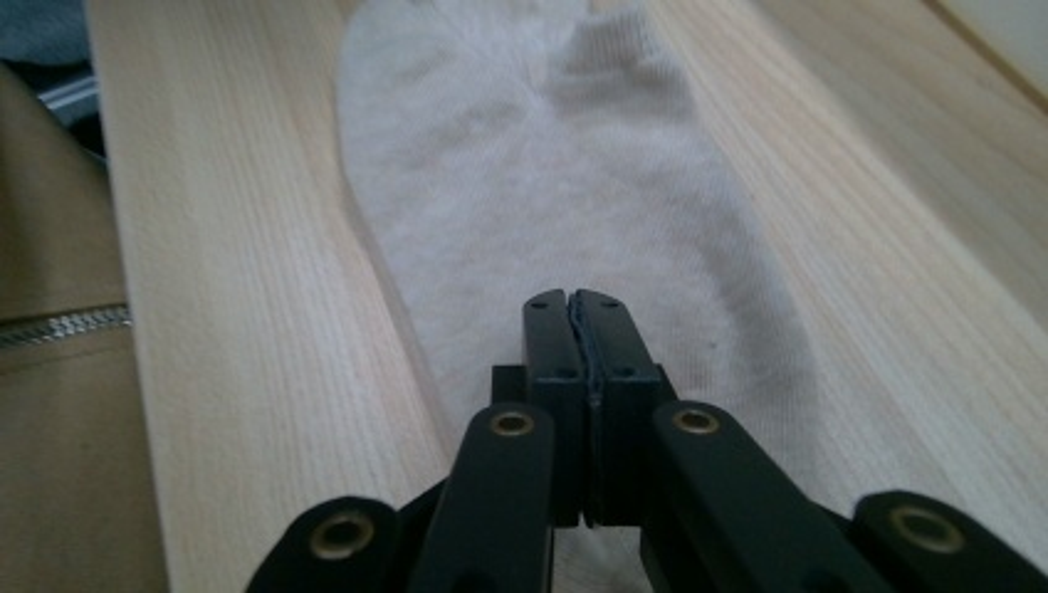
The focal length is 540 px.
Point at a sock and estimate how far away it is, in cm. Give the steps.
Location: (540, 174)
Edges: (408, 312), (740, 182)
Size in pixels = sqrt((740 - 408)**2 + (312 - 182)**2) = 357 px
True size ~ 9.1 cm
Distance = focal length * true size / size in pixels = 540 * 9.1 / 357 = 13.8 cm
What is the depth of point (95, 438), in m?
0.13
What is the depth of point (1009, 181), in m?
0.13
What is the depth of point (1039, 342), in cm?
11.7
